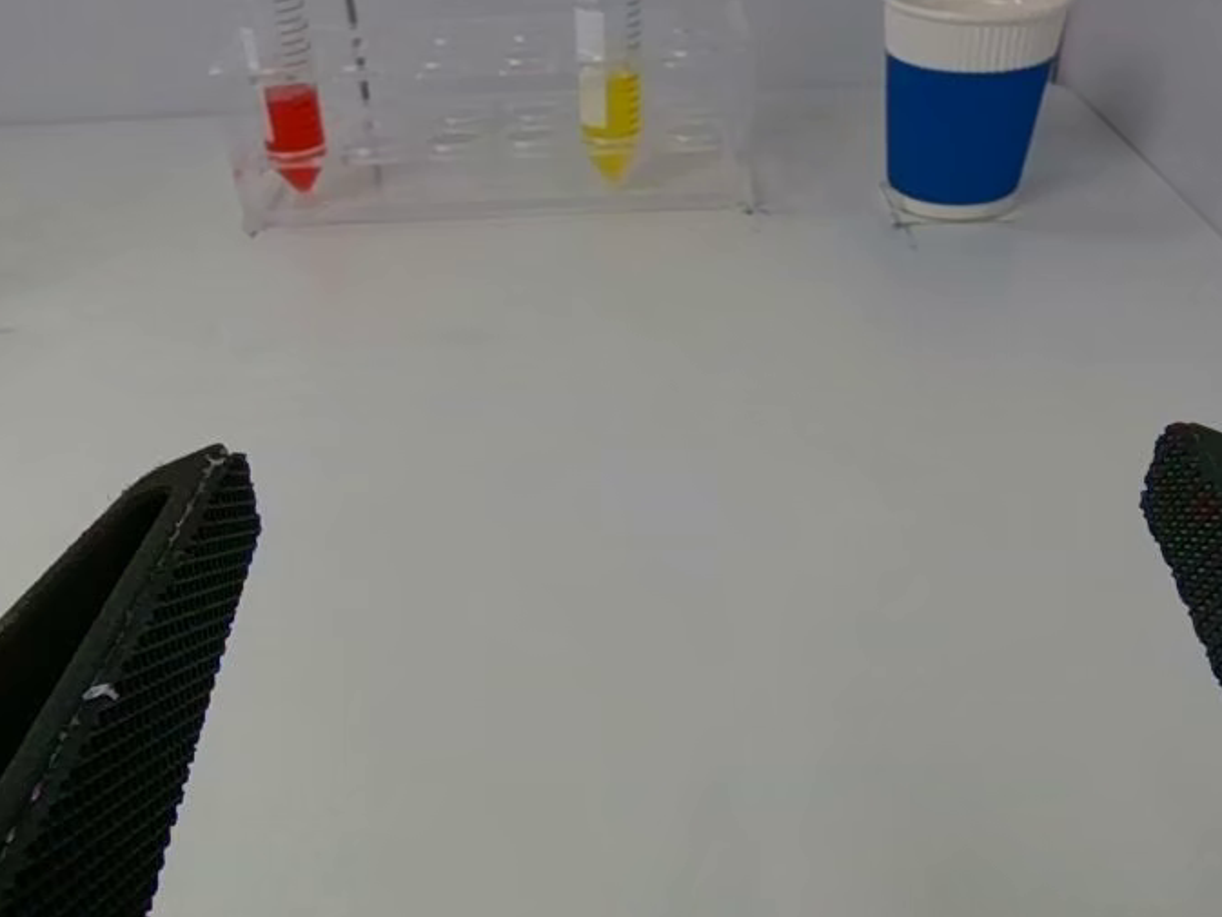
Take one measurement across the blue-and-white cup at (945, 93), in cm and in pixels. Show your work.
Actual span: about 6.3 cm
Endpoints: (886, 93), (1043, 93)
Span in pixels = 1043 - 886 = 157 px
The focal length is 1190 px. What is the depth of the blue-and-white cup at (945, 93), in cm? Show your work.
Distance from the camera = focal length * actual span / span in pixels = 1190 * 6.3 / 157 = 47.8 cm
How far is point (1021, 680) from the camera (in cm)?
30.1
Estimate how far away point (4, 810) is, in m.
0.078
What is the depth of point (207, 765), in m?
0.289
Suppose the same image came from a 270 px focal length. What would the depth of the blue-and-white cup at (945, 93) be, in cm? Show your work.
Distance from the camera = focal length * actual span / span in pixels = 270 * 6.3 / 157 = 10.8 cm
